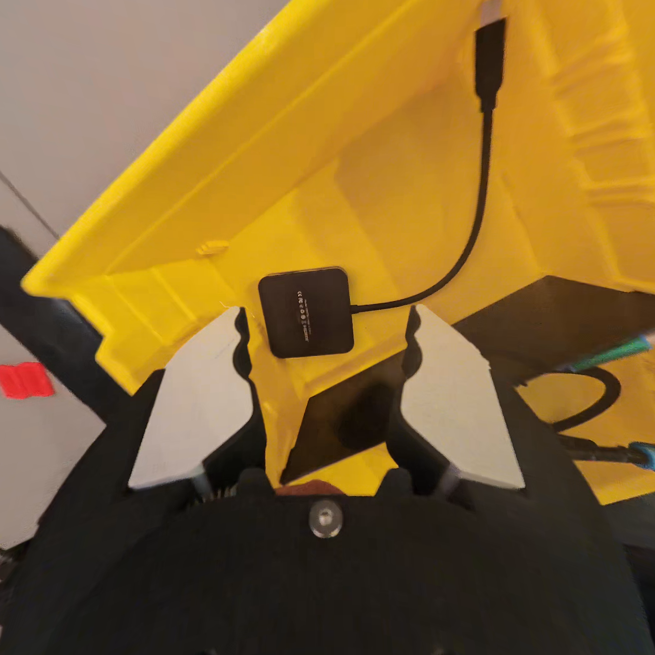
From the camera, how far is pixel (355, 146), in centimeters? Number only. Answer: 16.1
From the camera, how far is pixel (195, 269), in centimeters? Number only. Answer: 17.6
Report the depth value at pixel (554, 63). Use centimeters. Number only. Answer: 10.1
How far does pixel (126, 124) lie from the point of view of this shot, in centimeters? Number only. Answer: 17.3
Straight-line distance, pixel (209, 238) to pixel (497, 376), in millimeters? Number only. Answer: 160
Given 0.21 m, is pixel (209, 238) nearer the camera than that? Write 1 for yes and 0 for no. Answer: 1
